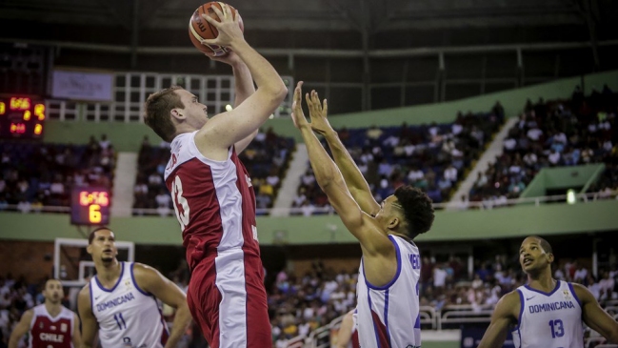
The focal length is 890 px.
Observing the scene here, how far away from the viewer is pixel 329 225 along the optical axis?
30.8 m

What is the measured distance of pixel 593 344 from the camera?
20.1 metres

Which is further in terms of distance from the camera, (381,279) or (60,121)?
(60,121)

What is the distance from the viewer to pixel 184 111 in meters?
5.61

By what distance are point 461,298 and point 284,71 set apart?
1693cm

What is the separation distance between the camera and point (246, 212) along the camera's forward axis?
5445mm

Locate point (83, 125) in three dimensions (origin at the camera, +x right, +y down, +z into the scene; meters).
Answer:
(-9.08, -1.95, 35.94)

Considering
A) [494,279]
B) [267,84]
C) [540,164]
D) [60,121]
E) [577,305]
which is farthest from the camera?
[60,121]

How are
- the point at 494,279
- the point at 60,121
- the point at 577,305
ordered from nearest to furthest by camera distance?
the point at 577,305, the point at 494,279, the point at 60,121

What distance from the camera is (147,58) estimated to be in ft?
129

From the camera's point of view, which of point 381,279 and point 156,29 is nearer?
point 381,279

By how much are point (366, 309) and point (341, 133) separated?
98.2 ft

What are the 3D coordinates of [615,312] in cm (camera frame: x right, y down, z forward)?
(748, 337, 2178)

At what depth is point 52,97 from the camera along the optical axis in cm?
3284

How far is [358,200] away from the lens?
6.97m

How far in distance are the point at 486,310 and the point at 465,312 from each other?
104 cm

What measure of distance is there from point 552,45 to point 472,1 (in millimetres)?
4019

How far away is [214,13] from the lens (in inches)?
225

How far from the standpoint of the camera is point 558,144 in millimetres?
30266

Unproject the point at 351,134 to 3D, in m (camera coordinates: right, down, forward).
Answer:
(1.72, -1.57, 35.91)

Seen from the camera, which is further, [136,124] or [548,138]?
[136,124]

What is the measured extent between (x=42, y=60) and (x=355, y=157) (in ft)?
38.4

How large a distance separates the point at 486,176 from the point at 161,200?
11.4 meters
